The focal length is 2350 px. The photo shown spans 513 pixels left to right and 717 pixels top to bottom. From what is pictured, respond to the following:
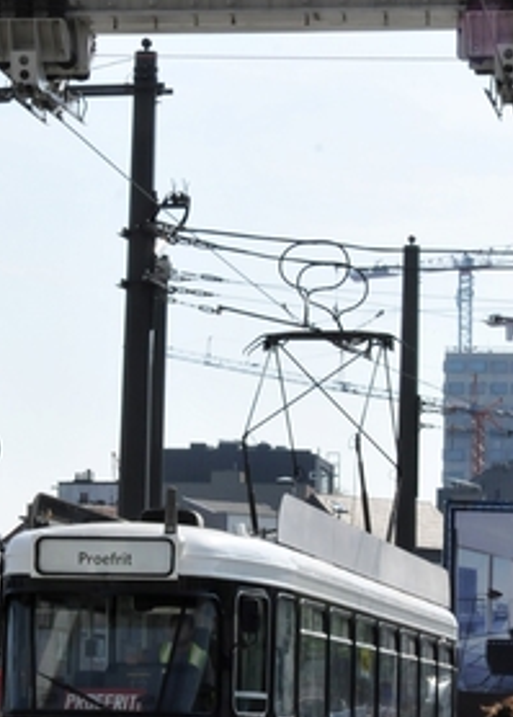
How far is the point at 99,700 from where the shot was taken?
53.4ft

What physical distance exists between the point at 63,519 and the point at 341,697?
2.68 metres

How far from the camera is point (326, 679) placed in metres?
18.5

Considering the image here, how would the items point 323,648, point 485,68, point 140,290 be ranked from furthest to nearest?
point 140,290 → point 323,648 → point 485,68

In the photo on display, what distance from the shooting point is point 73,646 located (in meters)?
16.5

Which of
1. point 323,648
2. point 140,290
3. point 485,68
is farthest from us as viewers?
point 140,290

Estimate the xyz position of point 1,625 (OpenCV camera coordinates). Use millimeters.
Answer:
(-1842, 1926, 16941)

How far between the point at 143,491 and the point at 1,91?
3928mm

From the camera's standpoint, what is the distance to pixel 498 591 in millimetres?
61429

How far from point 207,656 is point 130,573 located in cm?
79

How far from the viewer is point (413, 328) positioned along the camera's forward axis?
37.4m

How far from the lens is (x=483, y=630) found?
61.3 m

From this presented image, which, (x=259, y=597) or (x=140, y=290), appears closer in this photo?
(x=259, y=597)

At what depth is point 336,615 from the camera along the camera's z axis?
1897 centimetres

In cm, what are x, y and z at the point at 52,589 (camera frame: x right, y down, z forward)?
(-144, 163, 1663)

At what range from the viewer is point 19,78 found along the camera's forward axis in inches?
577

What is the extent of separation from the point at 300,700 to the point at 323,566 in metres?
1.36

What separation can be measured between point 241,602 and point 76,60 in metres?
4.18

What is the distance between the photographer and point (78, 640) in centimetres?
1652

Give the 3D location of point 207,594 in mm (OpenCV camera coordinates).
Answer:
(-343, 1652, 16453)

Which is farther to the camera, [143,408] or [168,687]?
[143,408]

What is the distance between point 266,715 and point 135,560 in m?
1.49

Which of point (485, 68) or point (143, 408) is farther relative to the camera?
point (143, 408)
